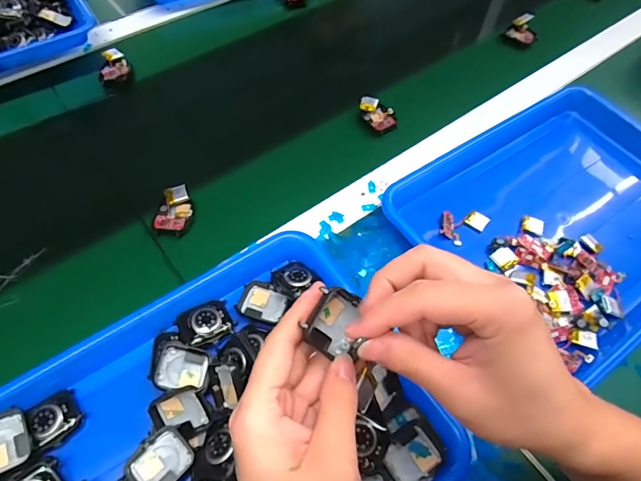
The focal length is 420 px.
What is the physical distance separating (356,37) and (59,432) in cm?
130.9

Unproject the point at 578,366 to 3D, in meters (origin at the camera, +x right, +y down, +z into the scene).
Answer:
(0.218, 0.107, 0.354)

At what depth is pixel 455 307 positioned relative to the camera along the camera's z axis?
0.661ft

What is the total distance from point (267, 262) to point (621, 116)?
1.488 feet

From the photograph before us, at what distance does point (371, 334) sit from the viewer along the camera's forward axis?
0.214m

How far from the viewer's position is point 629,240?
0.435 metres

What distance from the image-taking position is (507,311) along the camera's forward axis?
0.196 meters

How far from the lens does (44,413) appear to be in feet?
1.058

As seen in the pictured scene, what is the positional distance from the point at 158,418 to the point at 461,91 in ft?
1.649

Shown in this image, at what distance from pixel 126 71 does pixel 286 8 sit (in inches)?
10.77

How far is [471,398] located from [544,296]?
219 millimetres

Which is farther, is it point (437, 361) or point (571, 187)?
point (571, 187)

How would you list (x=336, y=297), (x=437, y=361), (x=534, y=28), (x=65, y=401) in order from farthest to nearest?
(x=534, y=28)
(x=65, y=401)
(x=336, y=297)
(x=437, y=361)

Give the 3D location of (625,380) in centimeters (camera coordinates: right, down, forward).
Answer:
(26.7, 12.3, 36.6)

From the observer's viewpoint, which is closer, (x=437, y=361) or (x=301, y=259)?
(x=437, y=361)

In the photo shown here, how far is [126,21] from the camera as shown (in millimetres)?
606

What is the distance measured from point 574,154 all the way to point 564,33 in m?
0.205

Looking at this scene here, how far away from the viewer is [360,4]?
1.257 metres

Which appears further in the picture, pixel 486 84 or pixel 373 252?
pixel 486 84

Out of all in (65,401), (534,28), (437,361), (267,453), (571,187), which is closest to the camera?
(267,453)

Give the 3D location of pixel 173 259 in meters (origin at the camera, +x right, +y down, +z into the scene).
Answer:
(-0.149, 0.019, 0.425)

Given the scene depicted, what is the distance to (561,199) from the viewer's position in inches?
31.53

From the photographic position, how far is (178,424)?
1.059 ft
